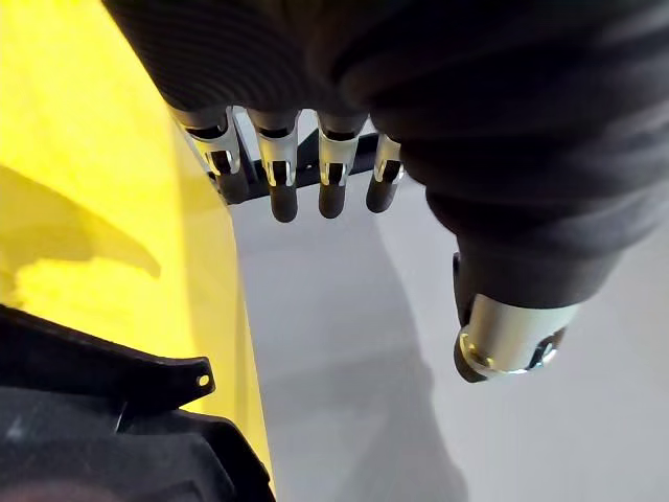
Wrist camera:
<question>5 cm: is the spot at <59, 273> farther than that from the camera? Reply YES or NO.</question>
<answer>YES</answer>
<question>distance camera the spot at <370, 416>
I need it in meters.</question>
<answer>0.619 m or so.</answer>
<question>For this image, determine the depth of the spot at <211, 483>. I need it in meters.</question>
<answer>Its depth is about 0.154 m.</answer>
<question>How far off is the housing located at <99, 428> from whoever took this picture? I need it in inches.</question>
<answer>I'd say 3.7 in.</answer>
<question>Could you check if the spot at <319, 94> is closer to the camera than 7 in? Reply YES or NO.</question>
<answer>YES</answer>
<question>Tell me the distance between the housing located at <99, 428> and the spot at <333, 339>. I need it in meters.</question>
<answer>Around 0.589 m.</answer>
